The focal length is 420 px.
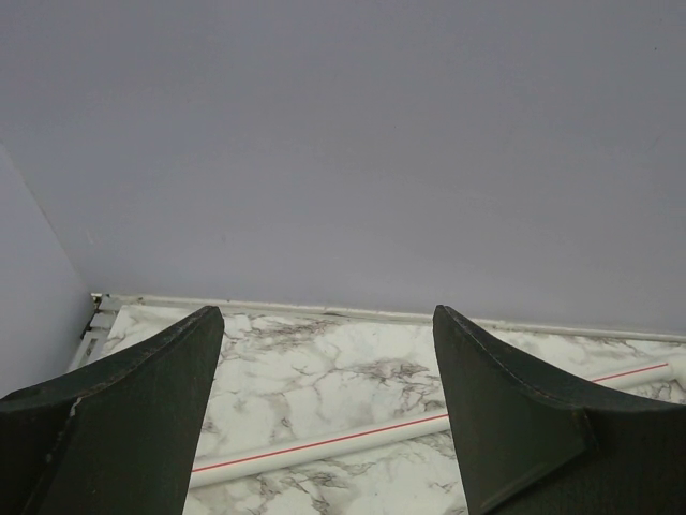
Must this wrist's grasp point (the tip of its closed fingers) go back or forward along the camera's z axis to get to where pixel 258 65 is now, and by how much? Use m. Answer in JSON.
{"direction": "forward", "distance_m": 0.212}

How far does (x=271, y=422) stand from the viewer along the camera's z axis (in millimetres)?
505

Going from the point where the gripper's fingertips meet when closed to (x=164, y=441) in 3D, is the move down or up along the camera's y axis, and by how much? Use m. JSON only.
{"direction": "down", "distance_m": 0.024}

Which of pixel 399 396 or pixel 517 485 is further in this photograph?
pixel 399 396

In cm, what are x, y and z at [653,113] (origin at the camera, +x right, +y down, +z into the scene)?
(28.2, -13.8, 38.2)

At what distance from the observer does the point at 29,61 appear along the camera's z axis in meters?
0.364

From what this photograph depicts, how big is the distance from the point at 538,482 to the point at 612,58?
392mm

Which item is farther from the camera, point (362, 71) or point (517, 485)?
point (362, 71)

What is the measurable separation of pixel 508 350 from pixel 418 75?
32.1 centimetres

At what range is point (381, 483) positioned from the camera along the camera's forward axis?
471mm

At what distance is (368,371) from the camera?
1.850 ft

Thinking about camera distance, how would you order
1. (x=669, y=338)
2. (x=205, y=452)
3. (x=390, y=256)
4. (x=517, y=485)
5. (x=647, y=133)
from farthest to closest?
(x=669, y=338) → (x=390, y=256) → (x=205, y=452) → (x=647, y=133) → (x=517, y=485)

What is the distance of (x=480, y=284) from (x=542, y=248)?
9.7 cm

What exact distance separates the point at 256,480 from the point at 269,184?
0.327 meters

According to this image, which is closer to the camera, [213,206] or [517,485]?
[517,485]

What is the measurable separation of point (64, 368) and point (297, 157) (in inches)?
16.76

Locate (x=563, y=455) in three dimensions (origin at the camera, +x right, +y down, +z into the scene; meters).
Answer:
(0.032, 0.029, 0.062)

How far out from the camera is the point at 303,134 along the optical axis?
1.349ft

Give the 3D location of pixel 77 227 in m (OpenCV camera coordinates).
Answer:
(-0.335, -0.044, 0.519)

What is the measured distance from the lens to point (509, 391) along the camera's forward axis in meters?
0.081

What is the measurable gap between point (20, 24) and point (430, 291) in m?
0.517

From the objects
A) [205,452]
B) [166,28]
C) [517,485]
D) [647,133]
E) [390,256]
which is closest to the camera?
[517,485]

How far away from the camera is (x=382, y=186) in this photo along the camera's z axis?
17.94 inches

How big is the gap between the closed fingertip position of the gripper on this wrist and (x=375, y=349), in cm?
45.3

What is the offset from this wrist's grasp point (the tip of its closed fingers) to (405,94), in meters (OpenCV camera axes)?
(0.060, -0.170, 0.228)

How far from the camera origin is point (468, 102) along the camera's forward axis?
0.380 metres

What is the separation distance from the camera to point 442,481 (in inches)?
18.87
